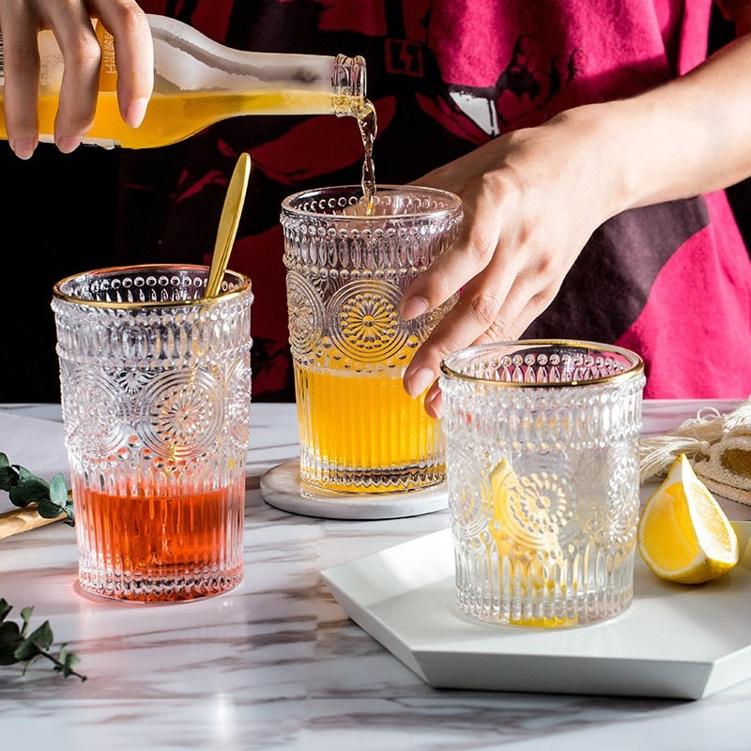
Physically, the round ceramic coaster seen at (x=345, y=503) is about 0.087 meters in length.
Edge to edge, the embossed drinking glass seen at (x=156, y=426) spans 0.074 meters.
Measured from the camera, the round ceramic coaster seen at (x=345, y=503) is 0.947 meters away.
Of the bottle neck seen at (x=250, y=69) and the embossed drinking glass seen at (x=156, y=426), the bigger one in real life is the embossed drinking glass.
Going straight from the round ceramic coaster seen at (x=345, y=503) to the embossed drinking glass seen at (x=156, y=426) covers 0.141 meters.
